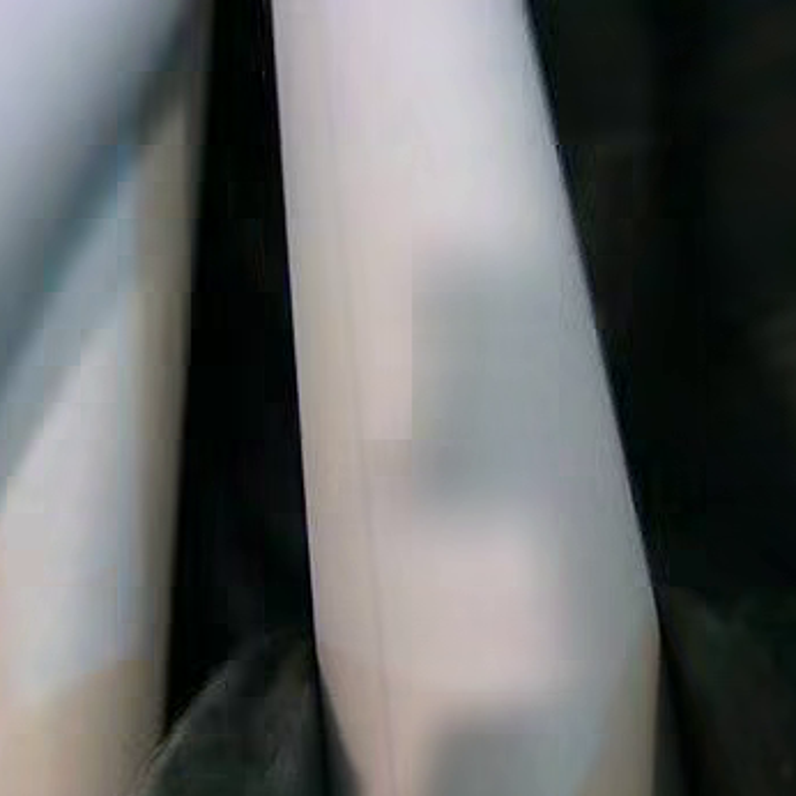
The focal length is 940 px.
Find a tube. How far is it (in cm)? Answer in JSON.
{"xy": [486, 620], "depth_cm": 8.2}
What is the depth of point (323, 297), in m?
0.101
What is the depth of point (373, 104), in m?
0.106
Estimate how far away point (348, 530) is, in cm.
9.0
